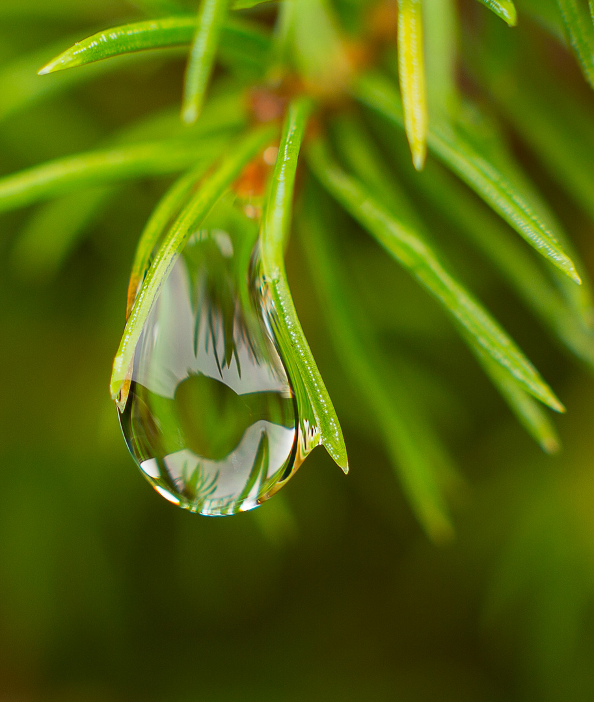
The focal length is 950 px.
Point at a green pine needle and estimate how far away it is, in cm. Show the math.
Pixel: (280, 281)
Opposite edges: (291, 104), (344, 472)
Span in pixels = √((344 - 291)² + (472 - 104)²) = 372 px
Actual span ≈ 1.1 cm
Distance from the camera = focal length · actual span / span in pixels = 950 · 1.1 / 372 = 2.8 cm
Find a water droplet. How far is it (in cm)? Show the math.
Pixel: (216, 380)
Opposite edges: (216, 210), (218, 513)
Span in pixels = √((218 - 216)² + (513 - 210)²) = 303 px
Actual span ≈ 1.1 cm
Distance from the camera = focal length · actual span / span in pixels = 950 · 1.1 / 303 = 3.4 cm
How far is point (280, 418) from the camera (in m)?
0.033
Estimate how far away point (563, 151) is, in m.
0.043
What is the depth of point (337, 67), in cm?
3.8
